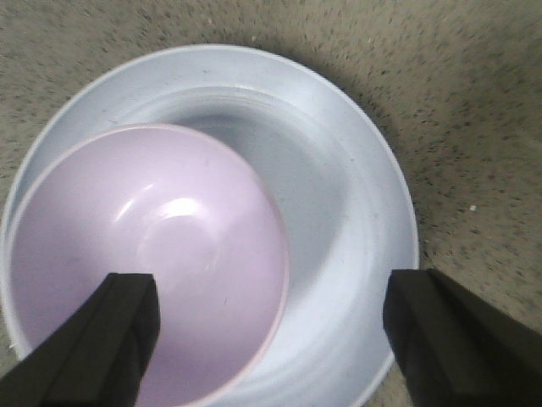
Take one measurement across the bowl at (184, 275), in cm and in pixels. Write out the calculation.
True size: about 13.4 cm
Edges: (25, 197), (278, 322)
Apparent size = sqrt((278 - 25)^2 + (322 - 197)^2) = 282 px
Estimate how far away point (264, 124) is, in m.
0.251
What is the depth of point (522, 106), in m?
0.249
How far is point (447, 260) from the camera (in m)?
0.241
